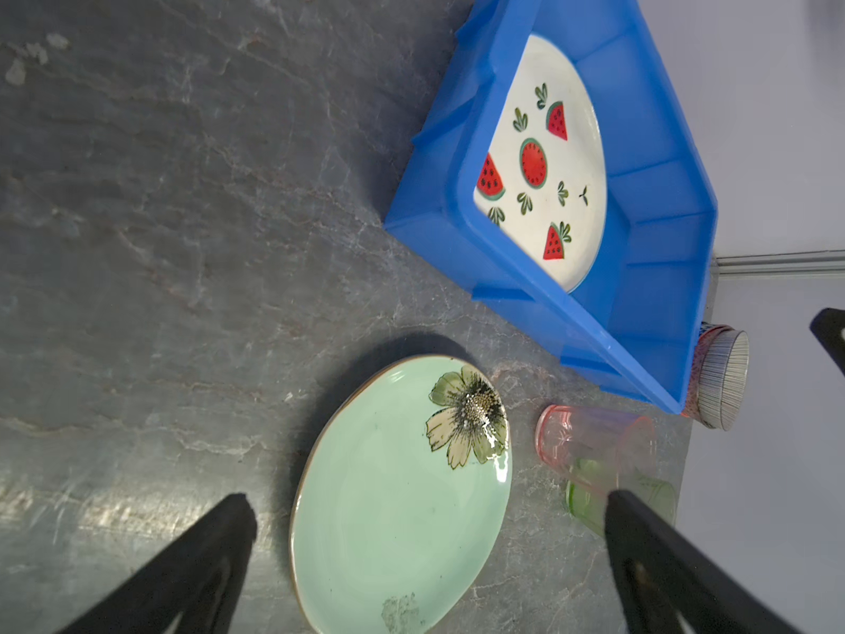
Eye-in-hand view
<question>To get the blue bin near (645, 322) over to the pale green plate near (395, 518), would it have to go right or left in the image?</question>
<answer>left</answer>
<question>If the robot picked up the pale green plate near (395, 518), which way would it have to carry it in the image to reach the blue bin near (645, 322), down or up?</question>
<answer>up</answer>
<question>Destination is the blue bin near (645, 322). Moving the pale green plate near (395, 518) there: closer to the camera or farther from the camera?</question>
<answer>farther</answer>
